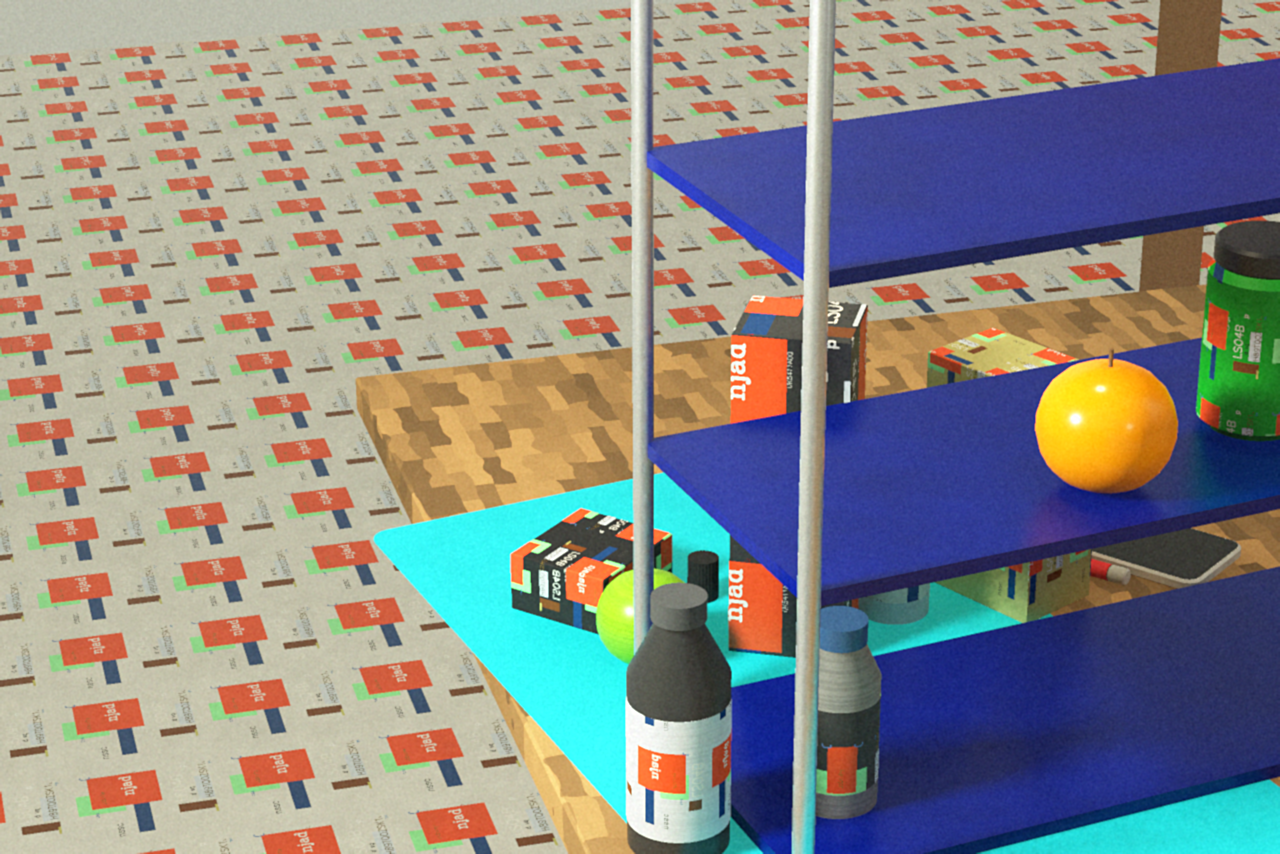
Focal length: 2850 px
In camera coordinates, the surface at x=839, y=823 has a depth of 1.56 meters.
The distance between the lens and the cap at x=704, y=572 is 1.80 meters.
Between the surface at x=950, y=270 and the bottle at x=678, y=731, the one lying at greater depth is the surface at x=950, y=270.
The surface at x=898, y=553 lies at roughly 1.47 meters from the camera.
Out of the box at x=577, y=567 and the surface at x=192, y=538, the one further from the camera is the surface at x=192, y=538.
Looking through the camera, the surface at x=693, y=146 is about 1.54 meters away.
